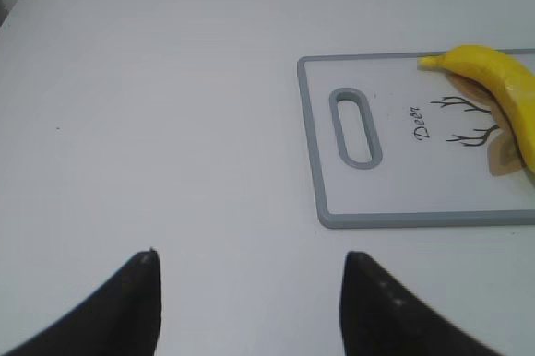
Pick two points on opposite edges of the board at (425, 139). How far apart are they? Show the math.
Actual size ~ 19.9 cm
Endpoints: (307, 144), (512, 137)
Size in pixels = sqrt((512 - 307)**2 + (144 - 137)**2) = 205 px
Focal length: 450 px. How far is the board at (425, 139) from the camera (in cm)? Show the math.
Distance from the camera = focal length * actual size / size in pixels = 450 * 19.9 / 205 = 43.7 cm
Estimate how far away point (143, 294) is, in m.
0.11
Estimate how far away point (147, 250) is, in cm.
37.5
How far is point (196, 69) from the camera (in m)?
0.53
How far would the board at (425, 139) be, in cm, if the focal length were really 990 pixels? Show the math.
Distance from the camera = focal length * actual size / size in pixels = 990 * 19.9 / 205 = 96.1 cm
